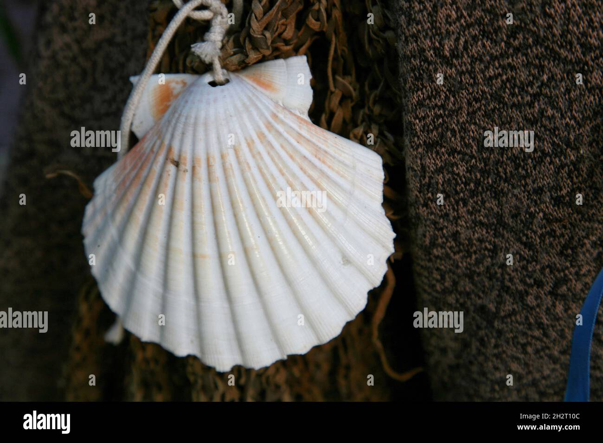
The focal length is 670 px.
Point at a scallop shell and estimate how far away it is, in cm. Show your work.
Position in the image: (236, 220)
Edges: (217, 368), (260, 64)
Size in the image = √((260 - 217)² + (368 - 64)²) = 307 px
Actual size ≈ 11.0 cm
Distance = focal length × actual size / size in the image = 670 × 11.0 / 307 = 24.0 cm
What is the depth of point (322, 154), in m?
0.238
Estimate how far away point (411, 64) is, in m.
0.233
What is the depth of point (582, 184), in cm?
23.4
